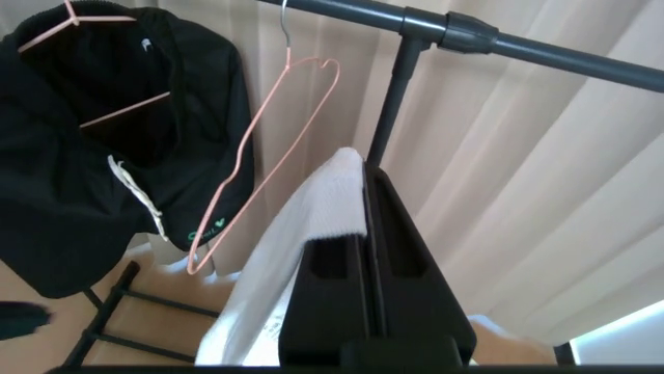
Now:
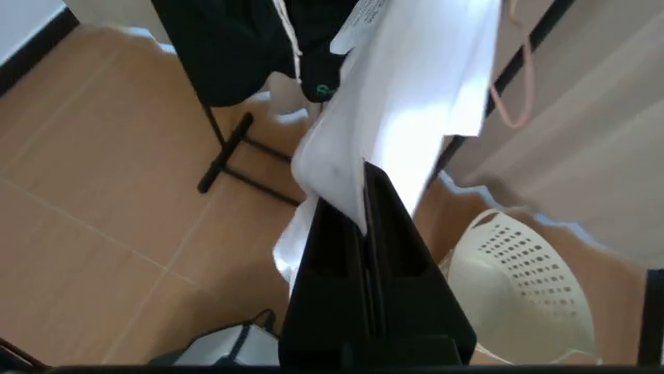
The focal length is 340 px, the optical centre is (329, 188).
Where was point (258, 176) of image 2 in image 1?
[146, 335]
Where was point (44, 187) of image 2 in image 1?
out of view
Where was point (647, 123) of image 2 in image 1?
[496, 222]
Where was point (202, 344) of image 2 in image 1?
out of view
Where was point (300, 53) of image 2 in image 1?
[159, 213]
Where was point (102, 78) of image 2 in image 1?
out of view
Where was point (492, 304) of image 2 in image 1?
out of view
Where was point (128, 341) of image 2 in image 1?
out of view
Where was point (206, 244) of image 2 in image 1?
out of view
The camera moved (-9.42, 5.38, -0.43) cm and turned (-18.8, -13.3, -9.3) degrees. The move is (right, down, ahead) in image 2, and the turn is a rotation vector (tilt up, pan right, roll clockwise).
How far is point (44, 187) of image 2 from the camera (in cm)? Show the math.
Match in image 1: out of view, so can't triangulate
Depth ≈ 135.5 cm
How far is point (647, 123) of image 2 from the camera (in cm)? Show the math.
Match in image 1: (496, 222)
Lens distortion: too large to triangulate
Depth ≈ 78.8 cm
